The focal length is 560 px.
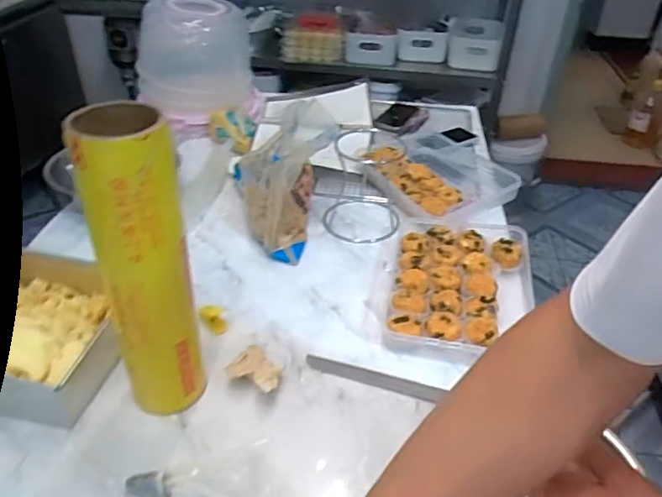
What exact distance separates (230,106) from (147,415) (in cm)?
77.1

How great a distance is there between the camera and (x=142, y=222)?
20.85 inches

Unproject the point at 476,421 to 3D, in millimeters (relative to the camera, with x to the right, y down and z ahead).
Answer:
(91, 108, 351)

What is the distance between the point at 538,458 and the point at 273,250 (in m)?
0.646

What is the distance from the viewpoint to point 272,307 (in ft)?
2.779

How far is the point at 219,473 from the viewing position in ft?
1.940

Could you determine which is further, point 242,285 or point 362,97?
point 362,97

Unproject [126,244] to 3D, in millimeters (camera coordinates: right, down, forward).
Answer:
(-193, -4, 533)

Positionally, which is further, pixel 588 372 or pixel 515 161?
pixel 515 161

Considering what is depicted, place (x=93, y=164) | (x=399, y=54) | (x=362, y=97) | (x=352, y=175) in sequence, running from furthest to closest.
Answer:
(x=399, y=54) → (x=362, y=97) → (x=352, y=175) → (x=93, y=164)

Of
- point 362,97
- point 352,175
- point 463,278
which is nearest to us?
point 463,278

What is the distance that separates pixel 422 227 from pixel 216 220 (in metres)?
0.368

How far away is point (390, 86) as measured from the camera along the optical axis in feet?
6.883

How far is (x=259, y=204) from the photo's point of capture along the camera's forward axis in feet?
3.135

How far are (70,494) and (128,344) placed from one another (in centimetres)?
16.3

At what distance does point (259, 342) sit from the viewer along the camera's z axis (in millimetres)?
783

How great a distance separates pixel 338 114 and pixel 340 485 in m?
0.910

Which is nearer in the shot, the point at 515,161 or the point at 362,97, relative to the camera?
the point at 362,97

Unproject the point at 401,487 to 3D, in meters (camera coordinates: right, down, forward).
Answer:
(0.045, 0.150, 0.355)

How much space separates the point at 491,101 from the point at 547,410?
2.002 metres

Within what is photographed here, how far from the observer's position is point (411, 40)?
6.618 feet

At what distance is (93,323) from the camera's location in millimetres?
763

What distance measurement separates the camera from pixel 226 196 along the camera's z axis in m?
1.077
